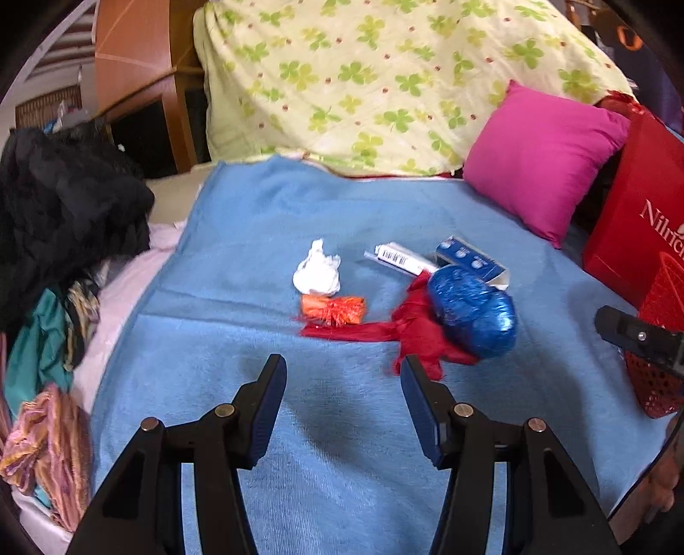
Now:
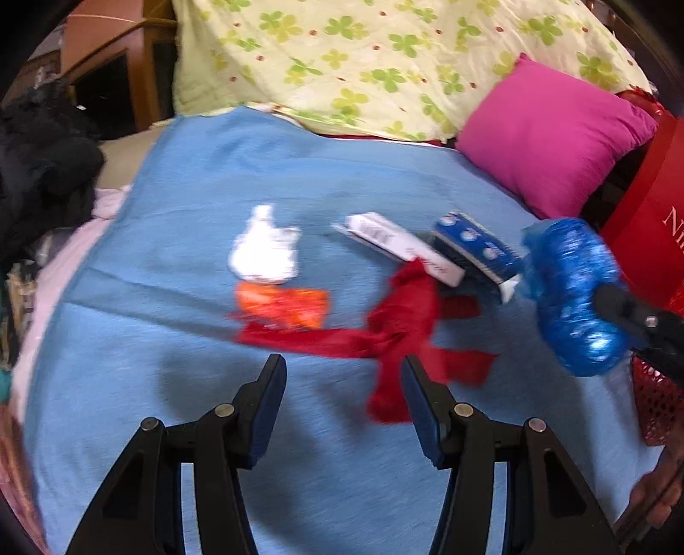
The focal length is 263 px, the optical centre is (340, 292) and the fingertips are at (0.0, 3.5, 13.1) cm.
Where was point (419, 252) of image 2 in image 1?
[426, 269]
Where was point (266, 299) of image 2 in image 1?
[322, 305]
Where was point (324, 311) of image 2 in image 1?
[362, 312]
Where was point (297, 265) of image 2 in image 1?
[339, 282]
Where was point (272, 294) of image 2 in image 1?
[325, 301]
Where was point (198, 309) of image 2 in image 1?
[267, 315]
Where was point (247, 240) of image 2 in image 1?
[308, 266]
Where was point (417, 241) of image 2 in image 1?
[426, 261]
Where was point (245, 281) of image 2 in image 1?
[304, 294]
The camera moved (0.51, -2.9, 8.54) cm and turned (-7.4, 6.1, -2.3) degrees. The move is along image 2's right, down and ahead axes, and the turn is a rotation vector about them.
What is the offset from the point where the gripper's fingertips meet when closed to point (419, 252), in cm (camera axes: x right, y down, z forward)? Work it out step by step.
In image 1: (426, 269)
Lens distortion: too large to triangulate
Depth: about 20.6 cm
Right of the camera: about 6.4 cm
Down from the camera: about -3.3 cm
From the fingertips = (right, down, depth) - fingertips = (6.4, -3.3, 20.6) - (0.0, 3.5, 13.1) = (6.4, -6.8, 7.5) cm
Between the fingers? no
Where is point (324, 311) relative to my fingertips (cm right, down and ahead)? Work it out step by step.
In image 1: (362, 312)
Lens distortion: small
Corrected for the turn = (362, 312) rotated by (7.4, -6.1, 2.3) degrees = (334, 278)
Shift in y = 278 - 311 = -33 px
Pixels from centre = 278 - 292 = -14 px
Depth = (focal length * move down - pixels from centre * move ahead) / shift = (263 * (-2.9) - (-14) * 8.54) / (-33) = (-762.7 - (-119.56)) / (-33) = -643.14 / (-33) = 19.5 cm
Right of the camera = (x - centre x) * depth / focal length = (324 - 340) * 19.5 / 263 = -1.2 cm
Down from the camera = (y - centre y) * depth / focal length = (311 - 292) * 19.5 / 263 = 1.4 cm
From the fingertips = (right, down, depth) - fingertips = (-1.2, 1.4, 19.5) - (0.0, 3.5, 13.1) = (-1.2, -2.1, 6.4) cm
Between the fingers? no
